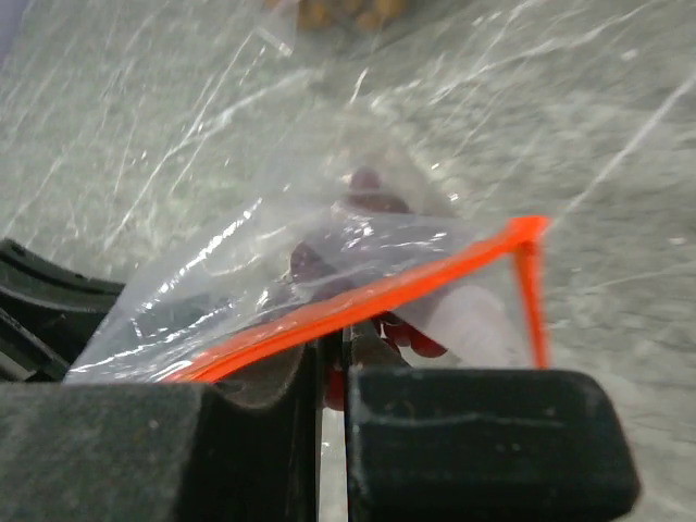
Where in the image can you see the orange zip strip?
(375, 291)

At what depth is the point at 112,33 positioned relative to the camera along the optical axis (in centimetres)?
44.0

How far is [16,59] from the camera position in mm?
511

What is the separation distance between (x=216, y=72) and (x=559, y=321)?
1.087ft

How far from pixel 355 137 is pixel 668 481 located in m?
0.286

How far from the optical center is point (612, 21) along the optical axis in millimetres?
243

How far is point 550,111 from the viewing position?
248 millimetres

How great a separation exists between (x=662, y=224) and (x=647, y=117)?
0.059 meters

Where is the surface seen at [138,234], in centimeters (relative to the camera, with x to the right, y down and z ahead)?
(-19.0, -2.1, 37.1)

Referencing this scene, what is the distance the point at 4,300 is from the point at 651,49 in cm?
34.9

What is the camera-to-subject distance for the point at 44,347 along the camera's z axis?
19.2 centimetres

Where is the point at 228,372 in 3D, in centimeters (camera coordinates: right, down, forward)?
(-2.5, 2.3, 8.4)

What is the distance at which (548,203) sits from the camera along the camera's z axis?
0.240m

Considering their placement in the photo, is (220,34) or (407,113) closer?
(407,113)

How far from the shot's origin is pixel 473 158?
0.860ft

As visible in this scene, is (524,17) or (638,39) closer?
(638,39)

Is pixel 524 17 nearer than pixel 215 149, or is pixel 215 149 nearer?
pixel 524 17

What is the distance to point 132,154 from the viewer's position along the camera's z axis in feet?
1.290
